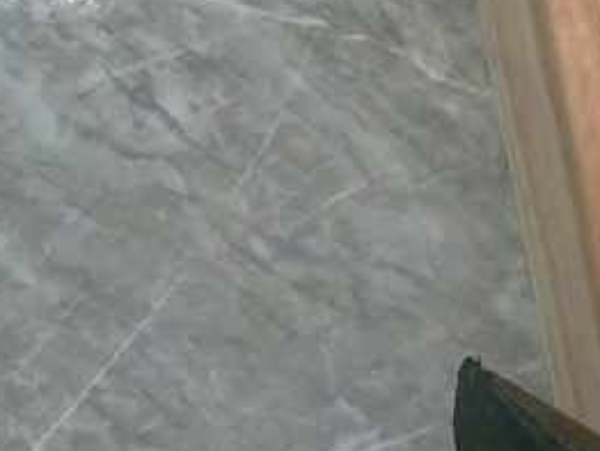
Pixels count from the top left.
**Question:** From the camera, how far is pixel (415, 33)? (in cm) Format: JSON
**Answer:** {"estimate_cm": 32.7}

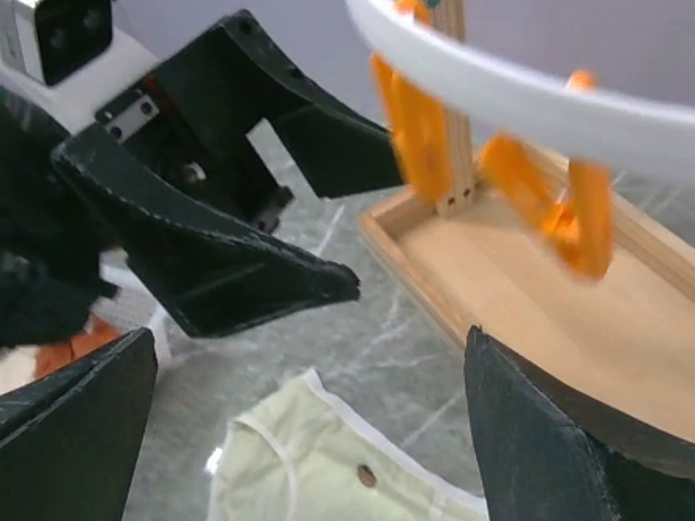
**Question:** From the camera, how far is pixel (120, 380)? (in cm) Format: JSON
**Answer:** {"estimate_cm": 12.3}

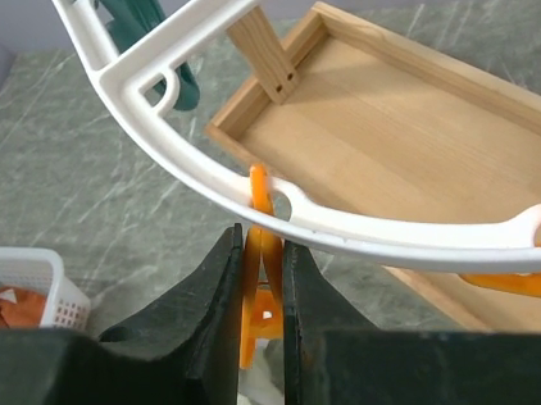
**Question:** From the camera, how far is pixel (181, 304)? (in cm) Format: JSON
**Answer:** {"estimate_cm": 9.1}

